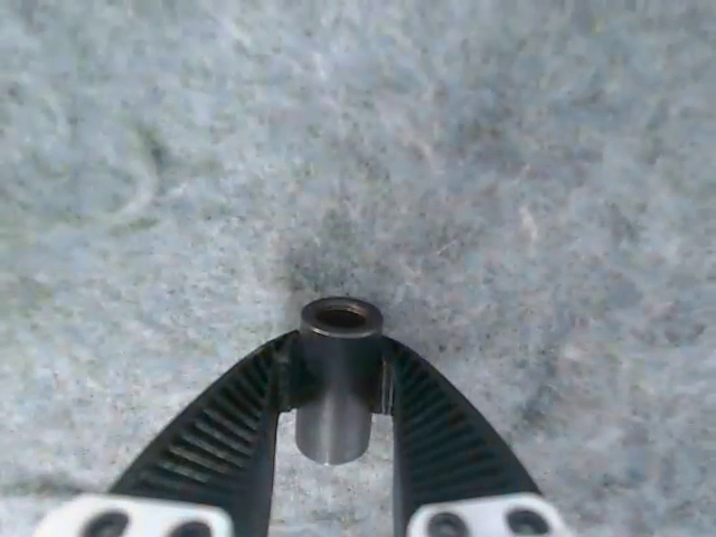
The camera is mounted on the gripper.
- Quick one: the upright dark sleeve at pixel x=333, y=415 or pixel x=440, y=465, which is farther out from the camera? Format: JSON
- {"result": "upright dark sleeve at pixel x=333, y=415"}
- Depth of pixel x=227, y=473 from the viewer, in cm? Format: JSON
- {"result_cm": 8.3}
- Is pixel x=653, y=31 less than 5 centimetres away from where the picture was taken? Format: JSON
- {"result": false}
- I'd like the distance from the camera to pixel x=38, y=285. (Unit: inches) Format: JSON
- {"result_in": 4.7}
